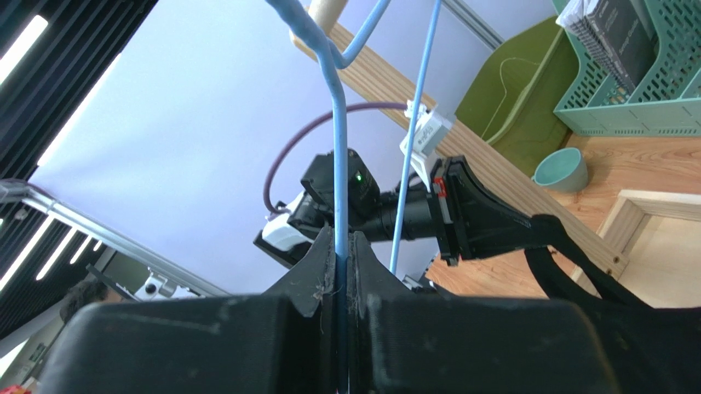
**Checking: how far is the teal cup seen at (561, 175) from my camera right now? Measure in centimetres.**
71.0 centimetres

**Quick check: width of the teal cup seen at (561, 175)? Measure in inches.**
3.7 inches

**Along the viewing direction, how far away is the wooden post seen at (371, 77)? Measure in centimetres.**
40.2 centimetres

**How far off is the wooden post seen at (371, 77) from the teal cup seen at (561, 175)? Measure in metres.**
0.520 metres

